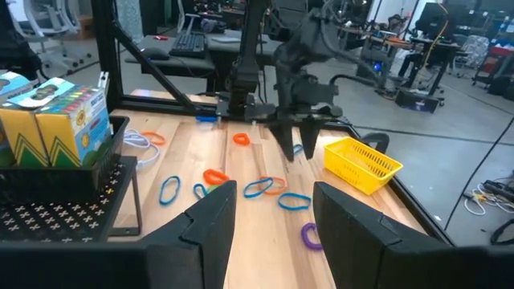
The yellow basket at pixel <357, 155> has a depth from the camera of 67 cm.
The real width of the yellow basket at pixel <357, 155> is roughly 15 cm.
